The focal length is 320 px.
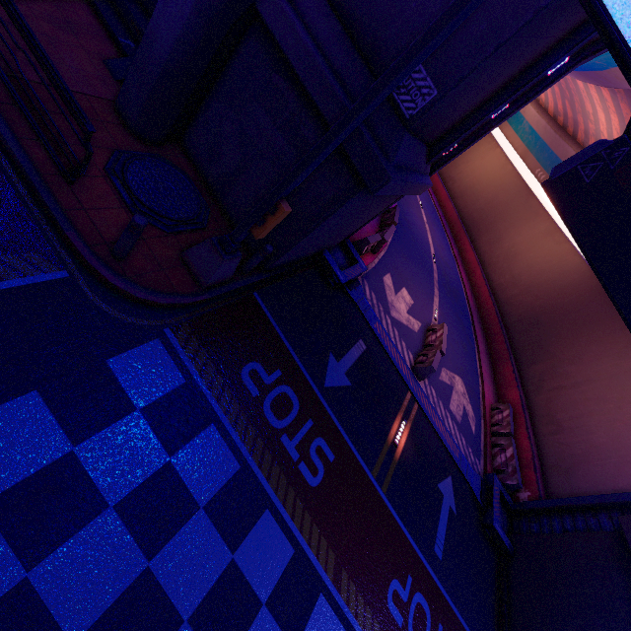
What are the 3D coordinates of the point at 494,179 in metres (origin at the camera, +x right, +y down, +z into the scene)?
(18.63, -14.11, 32.84)

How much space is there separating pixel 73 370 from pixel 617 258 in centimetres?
711

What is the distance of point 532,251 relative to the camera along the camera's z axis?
26406 mm

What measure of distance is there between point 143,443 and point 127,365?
1.25 metres

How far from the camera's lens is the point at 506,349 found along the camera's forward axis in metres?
21.5

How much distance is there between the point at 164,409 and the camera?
204 inches

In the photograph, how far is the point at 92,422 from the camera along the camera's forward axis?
4422 mm

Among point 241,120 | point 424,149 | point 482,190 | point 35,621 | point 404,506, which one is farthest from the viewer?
point 482,190

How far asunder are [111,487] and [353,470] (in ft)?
17.2

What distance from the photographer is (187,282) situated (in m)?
6.39

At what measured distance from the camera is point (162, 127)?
711 centimetres

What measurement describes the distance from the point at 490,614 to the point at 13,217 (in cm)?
1468

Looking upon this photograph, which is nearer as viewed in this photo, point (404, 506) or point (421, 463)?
point (404, 506)

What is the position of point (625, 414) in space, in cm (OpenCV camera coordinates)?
(1378, 440, 1402)

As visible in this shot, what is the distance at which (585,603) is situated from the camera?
8648 mm

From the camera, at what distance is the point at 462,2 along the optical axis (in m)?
3.54

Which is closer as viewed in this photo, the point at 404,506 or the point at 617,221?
the point at 617,221

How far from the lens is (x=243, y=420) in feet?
20.1

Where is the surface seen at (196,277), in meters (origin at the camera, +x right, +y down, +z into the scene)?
(-2.47, -0.79, 6.55)

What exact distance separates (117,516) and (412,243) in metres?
20.6

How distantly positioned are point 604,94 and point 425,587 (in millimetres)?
25364

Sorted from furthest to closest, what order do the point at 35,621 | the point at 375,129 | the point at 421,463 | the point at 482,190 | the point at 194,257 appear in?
the point at 482,190 > the point at 421,463 > the point at 194,257 > the point at 375,129 > the point at 35,621

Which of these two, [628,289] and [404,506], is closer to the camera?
[628,289]
